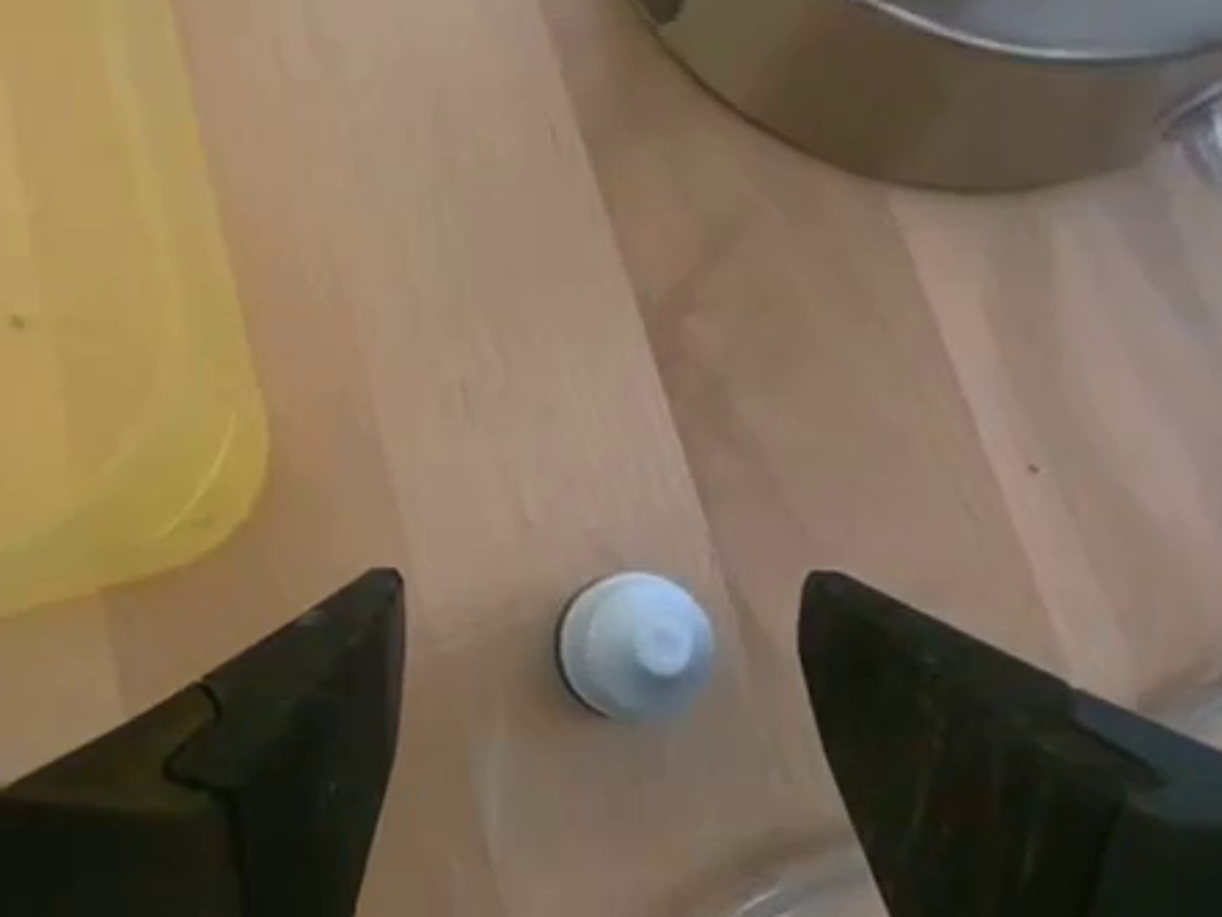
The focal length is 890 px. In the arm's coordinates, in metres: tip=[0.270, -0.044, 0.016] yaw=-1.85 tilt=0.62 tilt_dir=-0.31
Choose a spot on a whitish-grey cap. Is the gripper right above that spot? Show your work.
Whitish-grey cap: at (639, 648)
Spot straight below the gripper: (588, 651)
Offset right in the image ~ 0.007 m
Offset up in the image ~ 0.000 m
Image right, in the arm's axes = (cos(yaw), sin(yaw)) = (cos(-1.85), sin(-1.85)) = (-0.276, -0.961)
Image up, in the arm's axes = (-sin(yaw), cos(yaw)) = (0.961, -0.276)
Move = offset right * image right + offset up * image up = 0.007 * (-0.276, -0.961) + 0.000 * (0.961, -0.276) = (-0.002, -0.007) m
Goal = tip + move = (0.270, -0.044) + (-0.002, -0.007) = (0.268, -0.051) m
Distance to move = sqrt((-0.002)**2 + (-0.007)**2) = 0.007 m
Lined up (within 0.02 m)? 0.007 < 0.02, so yes
